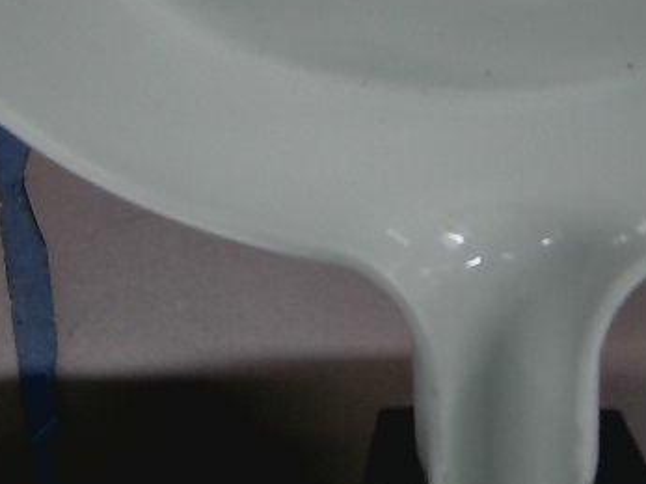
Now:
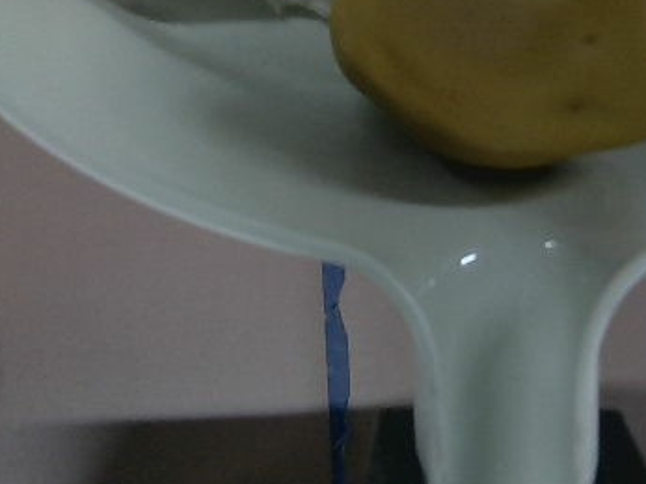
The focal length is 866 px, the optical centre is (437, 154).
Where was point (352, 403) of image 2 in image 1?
[65, 365]
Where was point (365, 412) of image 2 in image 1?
[88, 382]
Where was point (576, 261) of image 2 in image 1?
moved
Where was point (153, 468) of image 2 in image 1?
out of view
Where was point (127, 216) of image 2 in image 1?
out of view
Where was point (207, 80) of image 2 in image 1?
out of view
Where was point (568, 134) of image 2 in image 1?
out of view
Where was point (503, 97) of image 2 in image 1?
out of view
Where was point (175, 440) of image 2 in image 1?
out of view
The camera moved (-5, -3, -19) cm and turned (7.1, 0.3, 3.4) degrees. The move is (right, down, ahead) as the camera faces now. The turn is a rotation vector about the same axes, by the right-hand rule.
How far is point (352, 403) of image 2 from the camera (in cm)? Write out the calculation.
Match in image 1: (65, 365)
Lens distortion: small
Corrected for the turn = (65, 365) rotated by (-7.1, -0.3, -3.4) degrees = (61, 507)
Parallax in x = 61 - 352 = -291 px
Pixels from centre = 61 - 437 = -376 px
Depth = (focal length * move right - pixels from centre * move ahead) / parallax = (866 * (-5) - (-376) * (-19)) / (-291) = (-4330 - 7144) / (-291) = -11474 / (-291) = 39.4 cm
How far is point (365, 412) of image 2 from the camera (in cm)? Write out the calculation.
Match in image 1: (88, 382)
Lens distortion: small
Corrected for the turn = (88, 382) rotated by (-7.1, -0.3, -3.4) degrees = (85, 524)
Parallax in x = 85 - 365 = -280 px
Pixels from centre = 85 - 437 = -352 px
Depth = (focal length * move right - pixels from centre * move ahead) / parallax = (866 * (-5) - (-352) * (-19)) / (-280) = (-4330 - 6688) / (-280) = -11018 / (-280) = 39.4 cm
